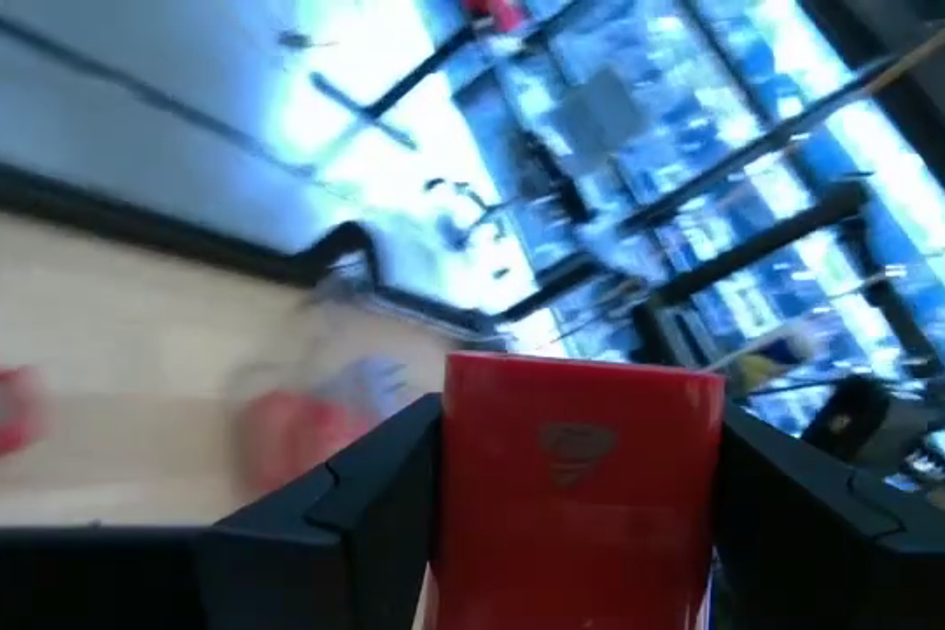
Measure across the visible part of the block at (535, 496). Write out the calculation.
Physical size ≈ 4.2 cm
Edges: (440, 489), (710, 510)
Size in the image = √((710 − 440)² + (510 − 489)²) = 271 px
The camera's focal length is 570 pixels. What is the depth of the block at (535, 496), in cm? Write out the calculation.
Distance = focal length × physical size ÷ size in the image = 570 × 4.2 ÷ 271 = 8.8 cm
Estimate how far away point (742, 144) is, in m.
3.210
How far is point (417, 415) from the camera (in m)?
0.093
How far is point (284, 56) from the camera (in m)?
2.401
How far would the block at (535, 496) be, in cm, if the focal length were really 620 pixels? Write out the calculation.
Distance = focal length × physical size ÷ size in the image = 620 × 4.2 ÷ 271 = 9.6 cm
